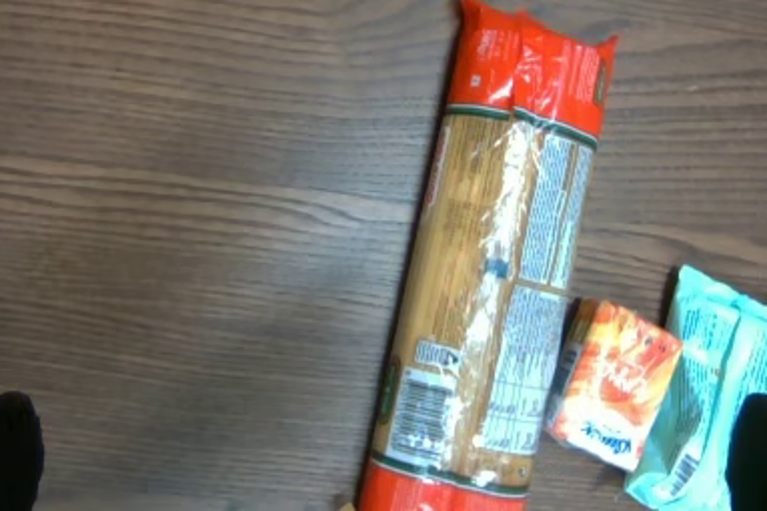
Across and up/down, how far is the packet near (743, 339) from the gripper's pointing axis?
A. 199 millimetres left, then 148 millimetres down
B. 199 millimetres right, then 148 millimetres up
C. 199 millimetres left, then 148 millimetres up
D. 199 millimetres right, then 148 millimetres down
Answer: D
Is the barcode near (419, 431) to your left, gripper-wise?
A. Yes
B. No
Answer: B
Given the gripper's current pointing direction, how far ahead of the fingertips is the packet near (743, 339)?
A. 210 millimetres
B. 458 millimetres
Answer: A
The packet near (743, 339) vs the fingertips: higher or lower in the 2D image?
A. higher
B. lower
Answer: A
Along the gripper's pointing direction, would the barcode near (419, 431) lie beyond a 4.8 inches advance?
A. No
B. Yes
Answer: B
